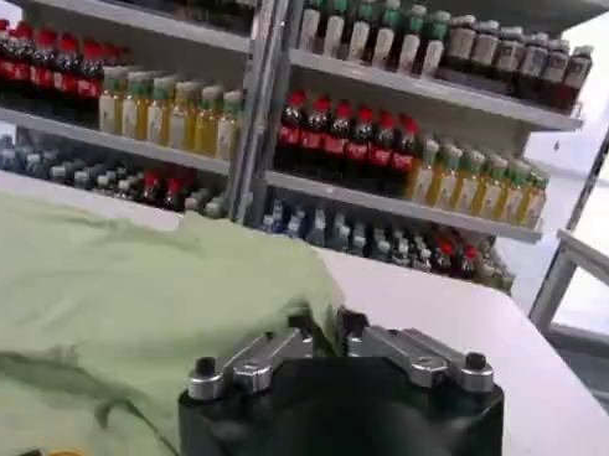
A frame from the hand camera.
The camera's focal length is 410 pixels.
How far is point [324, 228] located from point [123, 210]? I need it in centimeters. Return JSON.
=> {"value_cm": 82.4}
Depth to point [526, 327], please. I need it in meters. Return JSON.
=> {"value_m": 0.483}
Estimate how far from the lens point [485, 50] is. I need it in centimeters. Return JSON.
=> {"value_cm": 117.6}
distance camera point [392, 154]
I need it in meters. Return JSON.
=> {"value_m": 1.252}
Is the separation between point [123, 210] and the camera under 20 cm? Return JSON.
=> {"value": false}
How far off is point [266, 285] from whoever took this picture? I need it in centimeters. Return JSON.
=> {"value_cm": 42.6}
